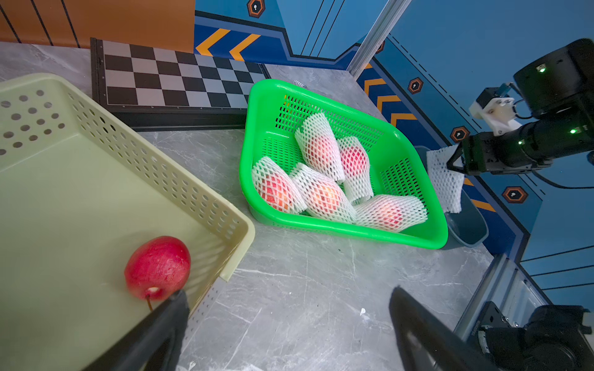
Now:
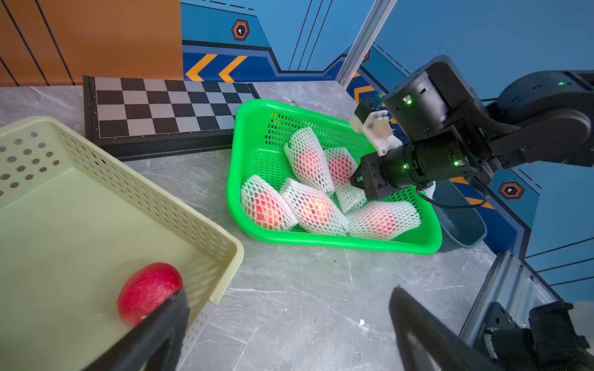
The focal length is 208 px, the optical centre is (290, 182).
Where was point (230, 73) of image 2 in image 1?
[241, 52]
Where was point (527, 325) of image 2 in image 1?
[520, 325]
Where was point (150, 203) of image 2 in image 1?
[159, 176]
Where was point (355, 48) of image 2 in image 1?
[369, 38]
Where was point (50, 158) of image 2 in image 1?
[56, 120]
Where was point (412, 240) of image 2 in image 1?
[418, 235]
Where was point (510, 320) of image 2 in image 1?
[503, 319]
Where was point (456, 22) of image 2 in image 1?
[478, 18]
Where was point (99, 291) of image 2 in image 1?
[104, 260]
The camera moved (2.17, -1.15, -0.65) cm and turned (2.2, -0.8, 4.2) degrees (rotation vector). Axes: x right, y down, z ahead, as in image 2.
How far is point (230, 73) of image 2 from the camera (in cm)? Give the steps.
Same point in image 1: (241, 52)
Lens distortion: small, but non-square pixels can throw off triangulation
Depth by eye ≈ 57.3 cm
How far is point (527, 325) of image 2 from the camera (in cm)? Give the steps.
Same point in image 1: (520, 325)
Lens distortion: small, but non-square pixels can throw off triangulation
Depth by eye ≈ 44.6 cm
